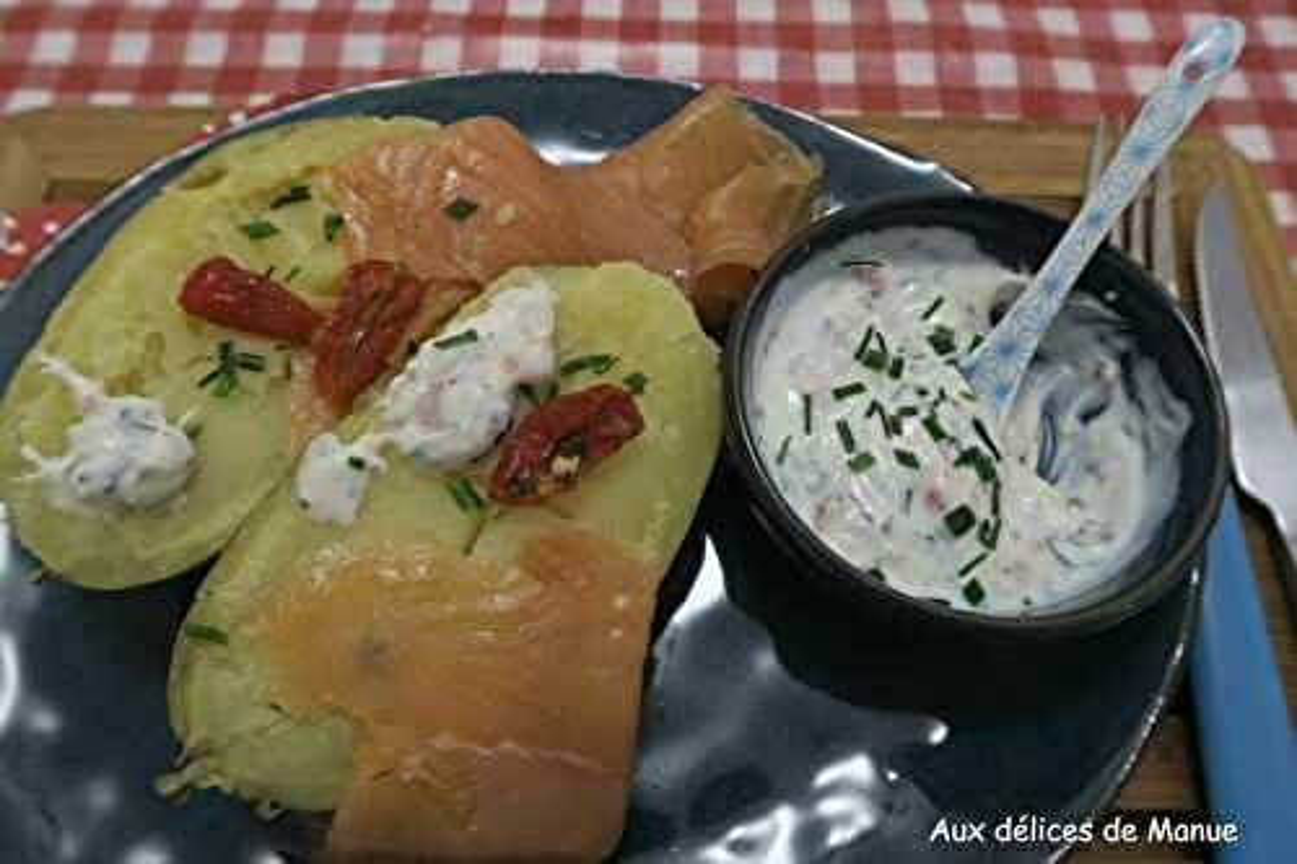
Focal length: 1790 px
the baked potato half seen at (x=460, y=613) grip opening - 8.3 cm
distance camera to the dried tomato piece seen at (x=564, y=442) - 31.8 cm
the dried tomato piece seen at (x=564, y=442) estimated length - 3.1 cm
